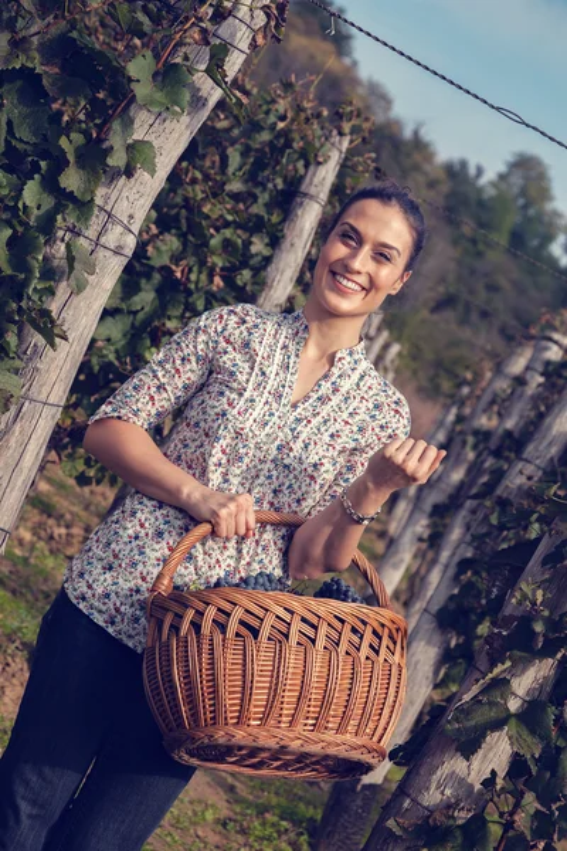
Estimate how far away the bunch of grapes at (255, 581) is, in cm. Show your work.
Opposite edges: (215, 581), (289, 587)
True size ≈ 17.2 cm
Size in the image = √((289 − 215)² + (587 − 581)²) = 74 px
Focal length ≈ 1020 px
Distance from the camera = focal length × true size / size in the image = 1020 × 17.2 / 74 = 237.1 cm
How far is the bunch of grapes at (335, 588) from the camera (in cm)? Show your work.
Opposite edges: (313, 593), (362, 600)
True size ≈ 10.9 cm
Size in the image = √((362 − 313)² + (600 − 593)²) = 49 px
Distance from the camera = focal length × true size / size in the image = 1020 × 10.9 / 49 = 226.9 cm
